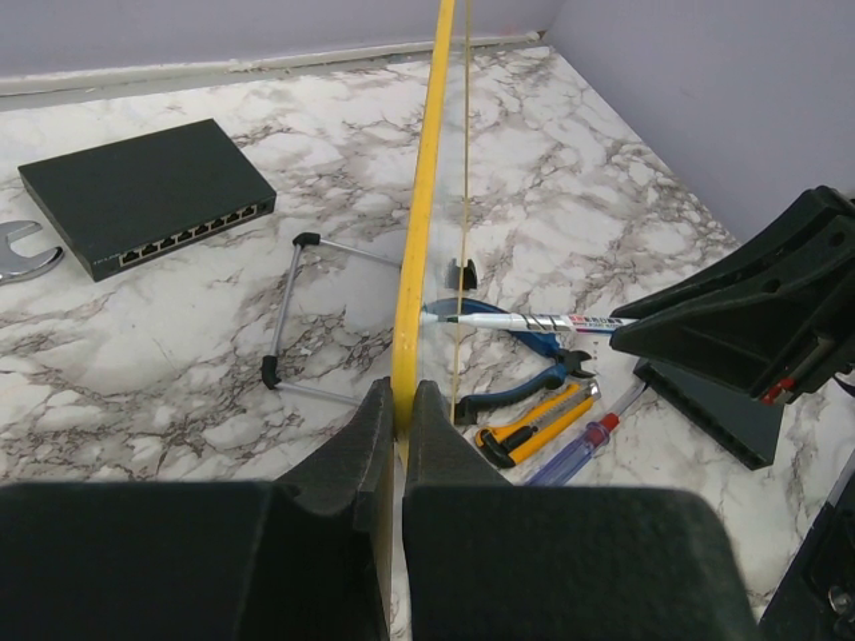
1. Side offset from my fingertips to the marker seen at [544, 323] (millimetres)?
Best guess: 69 mm to the right.
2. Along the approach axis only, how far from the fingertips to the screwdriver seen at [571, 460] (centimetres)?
Still 11.6 cm.
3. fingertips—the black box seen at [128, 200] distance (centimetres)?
Estimated at 36.1 cm.
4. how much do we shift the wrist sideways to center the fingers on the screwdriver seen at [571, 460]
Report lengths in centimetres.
About 12.4 cm to the right, I think.
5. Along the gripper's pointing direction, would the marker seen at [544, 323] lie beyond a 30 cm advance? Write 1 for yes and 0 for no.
0
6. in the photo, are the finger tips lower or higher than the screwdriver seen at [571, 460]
In the photo, the finger tips appear higher than the screwdriver seen at [571, 460].
